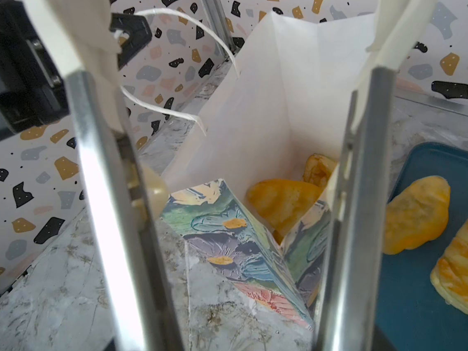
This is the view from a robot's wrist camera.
Relative to my gripper, is the dark-blue tray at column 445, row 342 on the left or the right?
Right.

vertical offset of the dark-blue tray from the tool axis in the gripper frame?
9.1 inches down.

How much more must the gripper move forward for its fingers to be level with the dark-blue tray?
4.3 inches.

